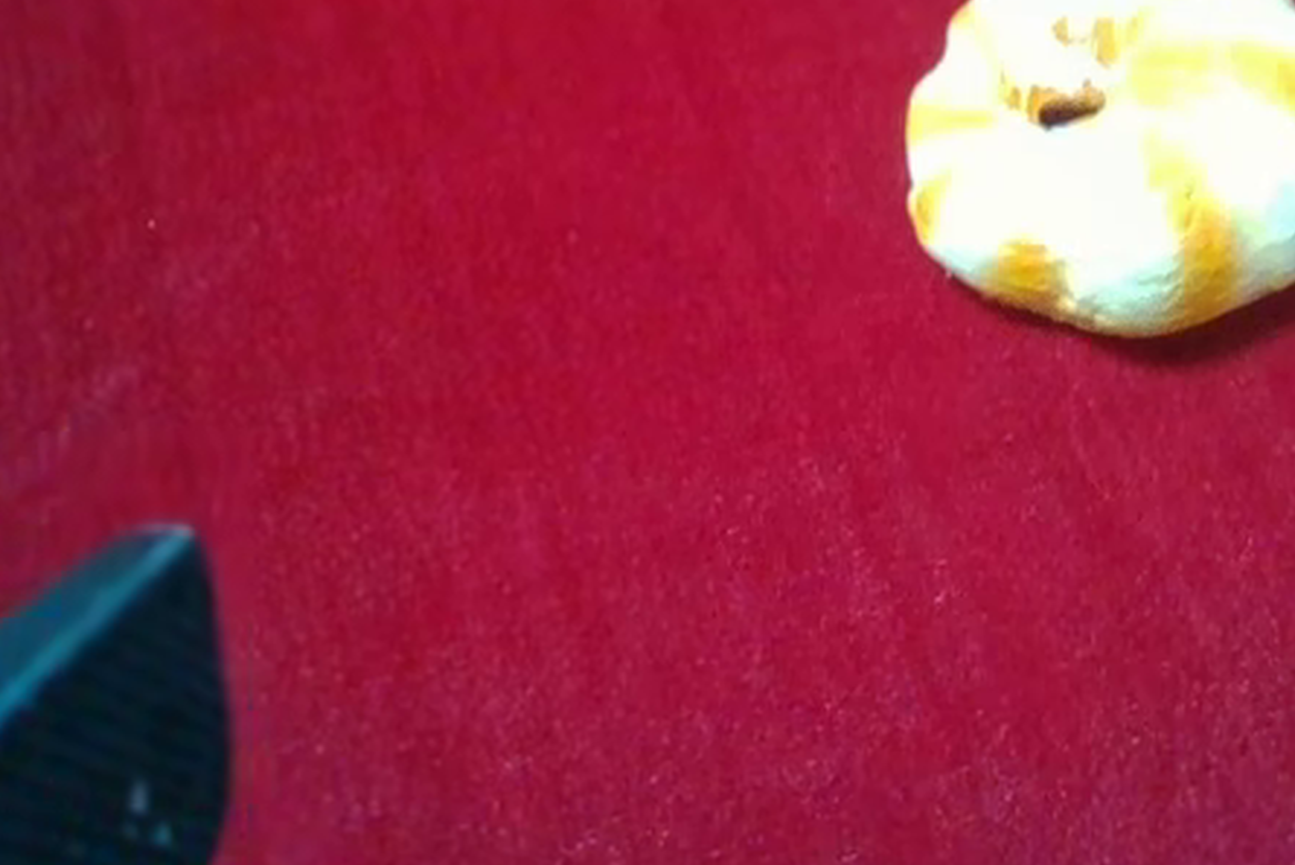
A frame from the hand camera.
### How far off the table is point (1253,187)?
Its height is 4.0 centimeters.

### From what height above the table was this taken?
It's 36.8 centimeters up.

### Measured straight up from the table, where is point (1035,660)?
Its height is 0.0 centimeters.

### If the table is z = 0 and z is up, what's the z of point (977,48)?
Its height is 1.6 centimeters.

